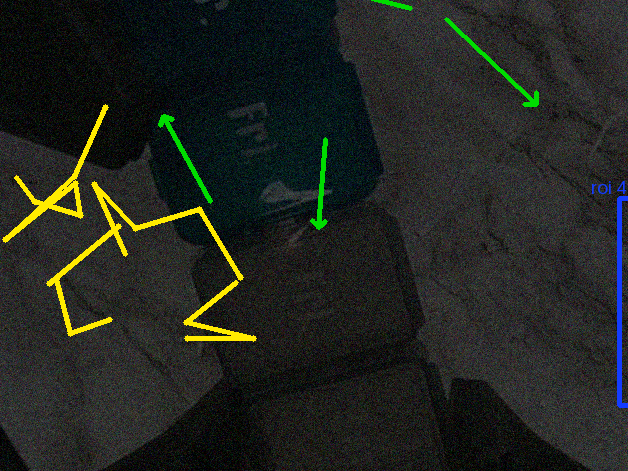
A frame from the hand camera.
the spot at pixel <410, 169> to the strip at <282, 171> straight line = 198 mm.
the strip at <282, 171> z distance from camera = 126 mm.
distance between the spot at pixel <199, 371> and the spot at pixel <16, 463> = 98 mm.
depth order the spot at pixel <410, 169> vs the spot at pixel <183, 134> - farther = The spot at pixel <410, 169>.
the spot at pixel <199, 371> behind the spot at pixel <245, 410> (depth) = 189 mm.
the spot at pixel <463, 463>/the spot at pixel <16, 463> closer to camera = The spot at pixel <463, 463>.
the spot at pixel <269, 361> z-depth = 129 mm.
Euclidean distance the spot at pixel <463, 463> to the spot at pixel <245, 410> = 42 mm.
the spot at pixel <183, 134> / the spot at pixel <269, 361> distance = 44 mm.
